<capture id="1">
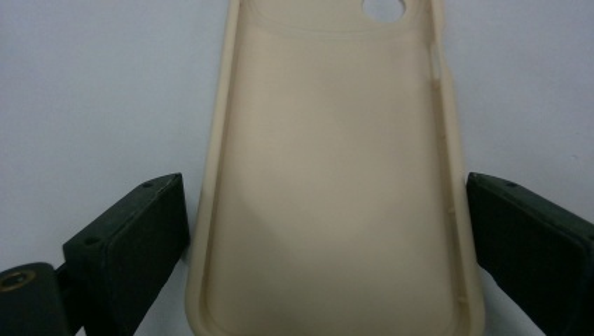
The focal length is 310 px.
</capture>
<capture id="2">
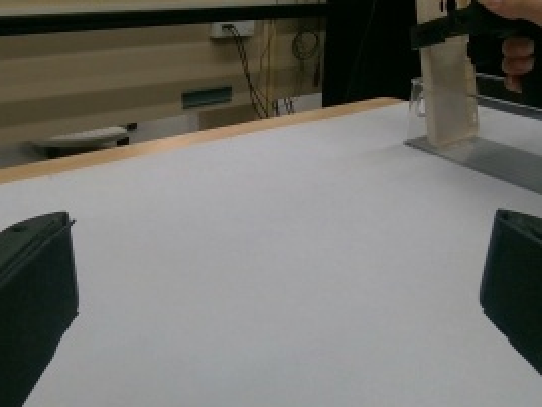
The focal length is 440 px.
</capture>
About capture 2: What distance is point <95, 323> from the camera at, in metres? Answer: 0.237 m from the camera.
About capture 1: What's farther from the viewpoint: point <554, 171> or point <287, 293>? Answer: It would be point <554, 171>.
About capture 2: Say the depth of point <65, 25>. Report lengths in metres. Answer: About 0.992 m from the camera.
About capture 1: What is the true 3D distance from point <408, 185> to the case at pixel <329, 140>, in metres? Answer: They're about 0.027 m apart.
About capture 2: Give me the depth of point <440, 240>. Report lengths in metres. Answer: 0.332 m, roughly.
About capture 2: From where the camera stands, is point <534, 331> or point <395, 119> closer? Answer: That's point <534, 331>.
